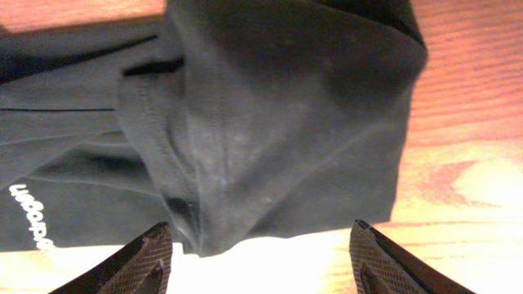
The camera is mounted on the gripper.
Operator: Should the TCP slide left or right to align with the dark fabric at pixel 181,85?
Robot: left
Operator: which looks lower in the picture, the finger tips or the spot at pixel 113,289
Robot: the spot at pixel 113,289
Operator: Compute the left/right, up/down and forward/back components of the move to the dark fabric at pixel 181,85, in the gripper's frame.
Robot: 5.0 centimetres left, 3.6 centimetres up and 9.6 centimetres forward
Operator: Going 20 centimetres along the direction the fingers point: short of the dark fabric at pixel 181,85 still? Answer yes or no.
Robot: no
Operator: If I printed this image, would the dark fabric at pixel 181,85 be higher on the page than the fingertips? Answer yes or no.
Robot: yes
